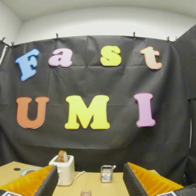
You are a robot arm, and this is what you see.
sensor-to-pixel [31, 19] distance (feet) ... 7.6
direct distance the white toaster located at [62, 170]–pixel [31, 19] (feet) ... 10.8
foreground pick, pixel [95, 62] vs the white toaster located at [62, 170] ... white toaster located at [62, 170]
distance from camera to pixel [99, 103] (feet) ... 3.6
pixel [96, 9] farther than pixel [139, 57] by (feet) ... 2.9
Euclidean distance pixel [96, 9] to pixel [179, 90] (feet) ... 7.6
pixel [139, 57] to pixel [38, 69] straight line (feet) ... 3.3
less depth (pixel [38, 69] vs pixel [179, 90]) ... pixel [179, 90]
